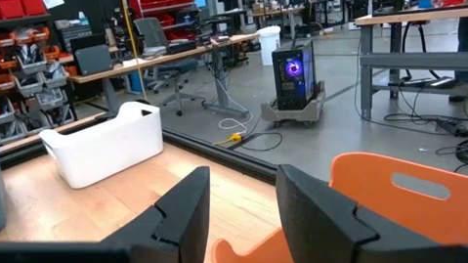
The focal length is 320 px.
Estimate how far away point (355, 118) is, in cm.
271.7
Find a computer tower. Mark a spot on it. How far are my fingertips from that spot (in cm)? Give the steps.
Where the fingertips would meet: pixel (242, 177), depth ≈ 10.9 cm
Computer tower: pixel (293, 56), depth ≈ 257.1 cm
Forward = object depth − fingertip depth = 257.1 − 10.9 = 246.2 cm
Right of the fingertips ≈ 65.3 cm
Down from the fingertips ≈ -56.9 cm
Distance = √(forward² + right² + down²) = √(246.2² + 65.3² + (-56.9)²) = 261.0 cm
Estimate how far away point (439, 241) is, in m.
0.270
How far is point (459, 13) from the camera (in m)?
1.671
